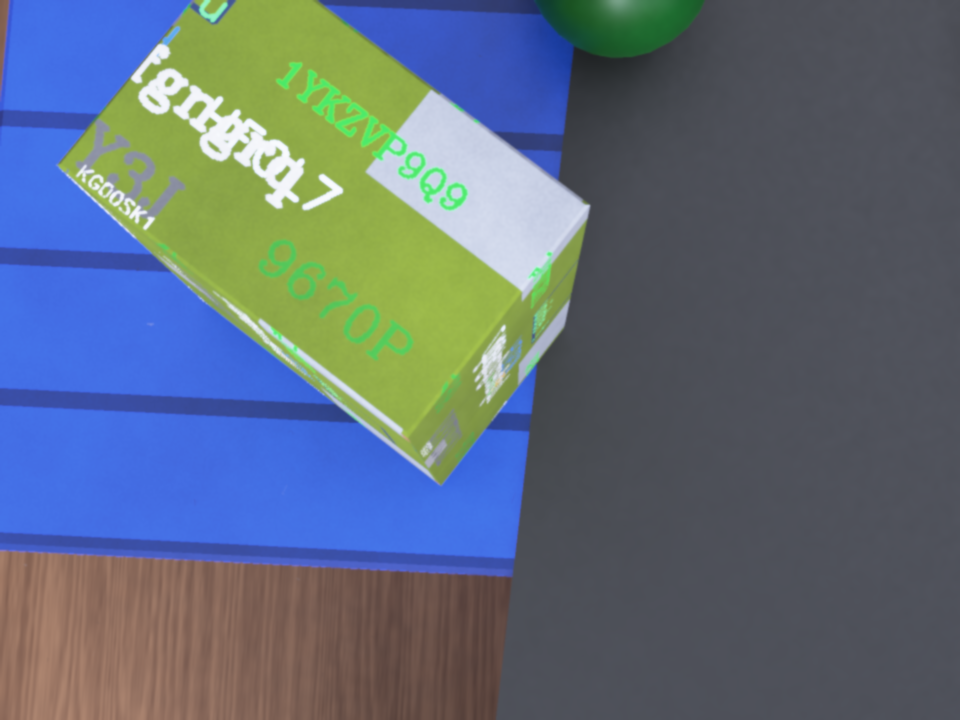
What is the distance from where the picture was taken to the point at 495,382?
17.06 inches

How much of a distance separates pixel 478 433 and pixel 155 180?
0.175 metres

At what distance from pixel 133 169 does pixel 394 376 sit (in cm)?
7.1

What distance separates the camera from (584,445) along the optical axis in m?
0.511

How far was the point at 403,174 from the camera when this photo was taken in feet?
1.143

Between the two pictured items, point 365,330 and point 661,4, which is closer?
point 365,330

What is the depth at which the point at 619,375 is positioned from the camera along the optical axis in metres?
0.514

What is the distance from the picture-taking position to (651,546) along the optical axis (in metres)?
0.507

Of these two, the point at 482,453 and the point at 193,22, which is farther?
the point at 482,453

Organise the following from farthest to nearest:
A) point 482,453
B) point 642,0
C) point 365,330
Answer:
point 482,453 → point 642,0 → point 365,330

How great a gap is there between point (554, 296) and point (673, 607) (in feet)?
0.437

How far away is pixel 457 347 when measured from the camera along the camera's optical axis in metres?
0.343

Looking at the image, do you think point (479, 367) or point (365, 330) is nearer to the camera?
point (365, 330)

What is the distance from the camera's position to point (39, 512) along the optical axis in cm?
51.3

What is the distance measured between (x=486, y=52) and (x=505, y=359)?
152 mm

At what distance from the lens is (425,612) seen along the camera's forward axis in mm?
1353

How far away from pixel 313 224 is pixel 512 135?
0.189 metres

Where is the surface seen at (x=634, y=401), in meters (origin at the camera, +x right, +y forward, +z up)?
(0.048, 0.513, -0.013)

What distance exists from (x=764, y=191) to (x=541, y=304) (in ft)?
0.484

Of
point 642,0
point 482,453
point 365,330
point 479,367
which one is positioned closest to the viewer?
point 365,330

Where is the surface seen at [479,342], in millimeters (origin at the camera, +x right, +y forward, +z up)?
(0, 344, 4)

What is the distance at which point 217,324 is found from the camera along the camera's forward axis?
51.9 centimetres

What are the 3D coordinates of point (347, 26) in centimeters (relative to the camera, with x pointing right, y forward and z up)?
(-2.8, 35.3, 7.1)
